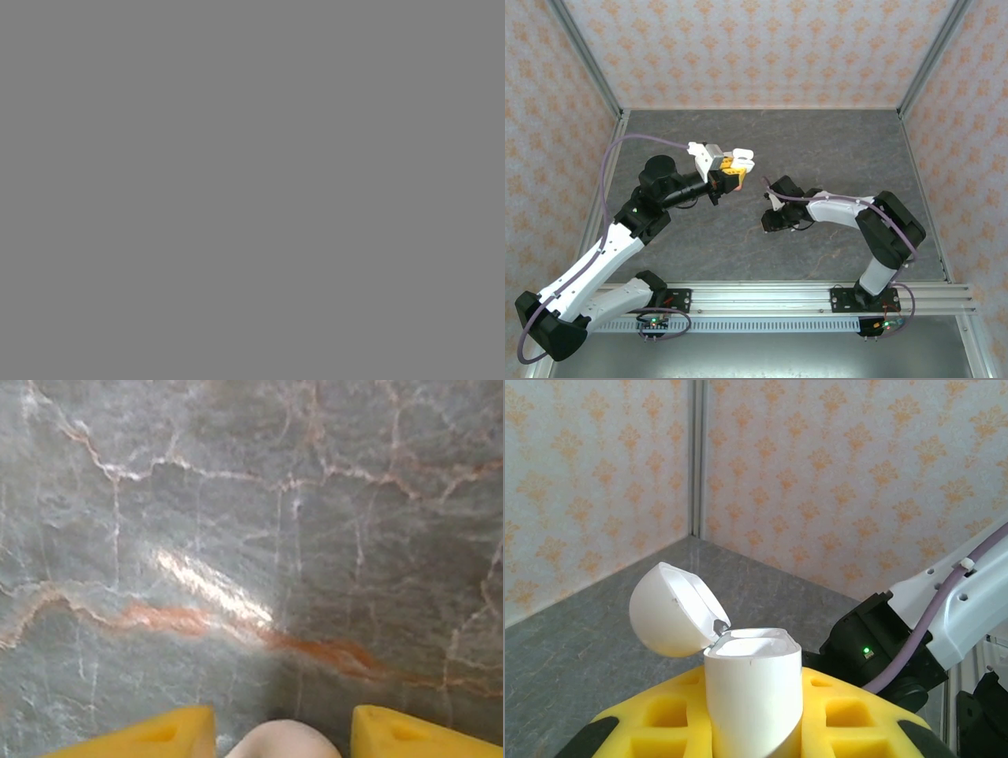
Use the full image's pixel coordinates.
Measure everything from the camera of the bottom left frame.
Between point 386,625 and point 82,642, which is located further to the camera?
point 82,642

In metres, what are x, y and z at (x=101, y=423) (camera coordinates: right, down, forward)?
(-0.030, -0.029, 0.106)

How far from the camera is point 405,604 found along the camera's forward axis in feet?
0.287

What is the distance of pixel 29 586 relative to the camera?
12.5 centimetres

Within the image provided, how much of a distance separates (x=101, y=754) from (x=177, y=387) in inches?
2.44

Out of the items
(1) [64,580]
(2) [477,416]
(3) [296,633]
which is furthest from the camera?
(1) [64,580]

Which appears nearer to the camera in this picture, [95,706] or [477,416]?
[477,416]

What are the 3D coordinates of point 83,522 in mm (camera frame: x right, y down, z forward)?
(-35, -10, 114)

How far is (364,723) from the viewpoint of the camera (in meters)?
0.083

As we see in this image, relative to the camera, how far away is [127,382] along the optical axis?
102 millimetres

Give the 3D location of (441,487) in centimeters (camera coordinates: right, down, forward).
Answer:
(2.9, -1.2, 8.1)

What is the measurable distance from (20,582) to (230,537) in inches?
2.21

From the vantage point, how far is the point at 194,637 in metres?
0.107

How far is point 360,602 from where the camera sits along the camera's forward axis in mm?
91

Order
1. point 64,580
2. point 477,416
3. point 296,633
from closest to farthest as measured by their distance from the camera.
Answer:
point 477,416
point 296,633
point 64,580

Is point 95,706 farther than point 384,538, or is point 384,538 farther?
point 95,706

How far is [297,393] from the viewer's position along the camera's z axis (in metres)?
0.087

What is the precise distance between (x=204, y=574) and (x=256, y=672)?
0.021m

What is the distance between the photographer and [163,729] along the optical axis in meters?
0.084

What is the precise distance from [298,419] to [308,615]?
0.034 meters

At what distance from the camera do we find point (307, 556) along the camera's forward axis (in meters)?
0.093

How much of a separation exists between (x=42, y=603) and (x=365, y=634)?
74mm
